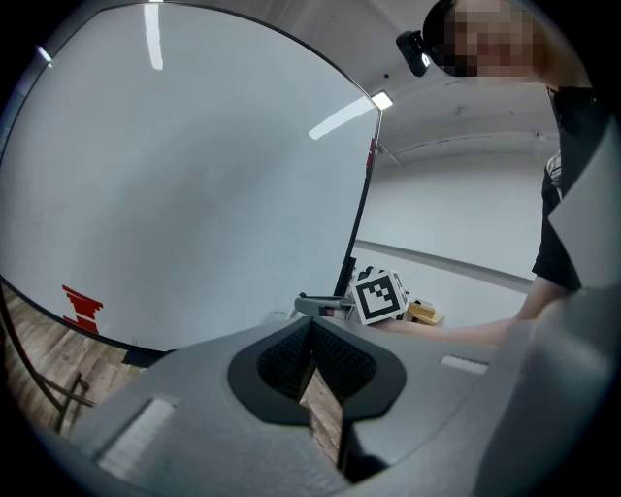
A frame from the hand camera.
Pixel (423, 134) and pixel (365, 141) differ in depth, and the closer of them is pixel (365, 141).
The picture puts pixel (414, 248) at a depth of 2.1 m.
From pixel (365, 141) to pixel (414, 248) it is 2.3 m.
In this image, the depth of pixel (315, 197) is roughly 0.3 m.
The 3D distance between pixel (382, 218) and pixel (315, 197) comes to 2.8 m.
Seen from the camera, pixel (382, 218) lies at a depth of 2.7 m.
Between pixel (231, 197) and pixel (395, 215), the one closer to the camera is pixel (231, 197).
The segment joining pixel (231, 197) and pixel (423, 134) has a length of 3.1 m.
